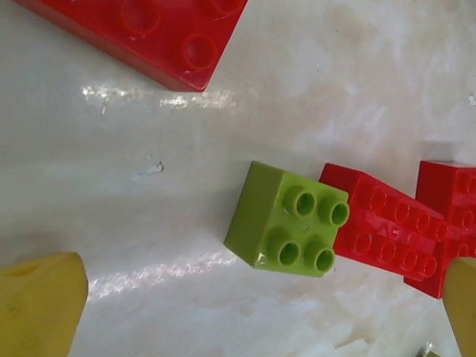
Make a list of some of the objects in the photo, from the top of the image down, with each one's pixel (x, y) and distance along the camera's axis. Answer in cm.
green toy brick: [283, 221], 11.9 cm
red toy brick: [387, 229], 14.6 cm

